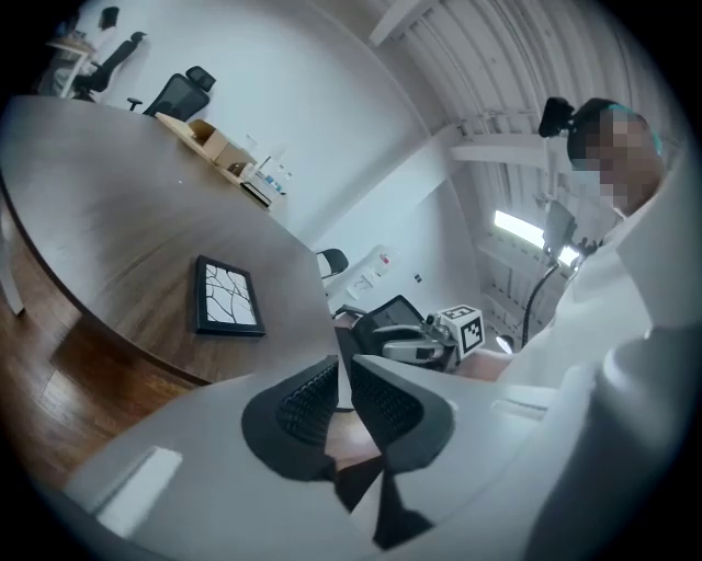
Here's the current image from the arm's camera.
How far is the spot at pixel <261, 318> from me, looking through this camera? [cm] Number only.
Answer:
27.5
Estimate the distance between the camera and the spot at pixel <346, 174>. [cm] Number only.
Answer:
152.7
What is the true 3D distance from the spot at pixel <261, 318> to the spot at pixel <229, 241>? [cm] Number only.
Answer:
21.2
